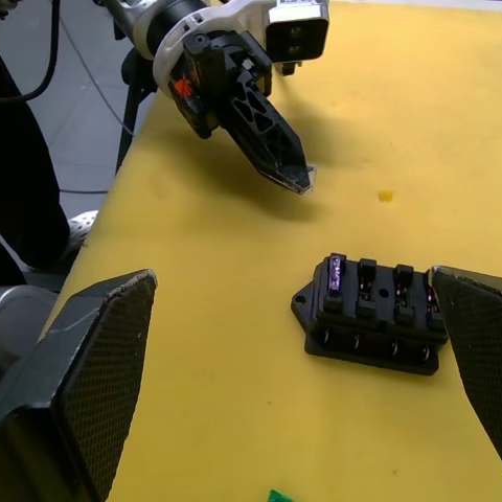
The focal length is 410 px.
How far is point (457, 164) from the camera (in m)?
0.296
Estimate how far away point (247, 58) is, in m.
0.243
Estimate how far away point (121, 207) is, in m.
0.257
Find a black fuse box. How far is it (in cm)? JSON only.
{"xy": [366, 313], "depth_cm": 18.0}
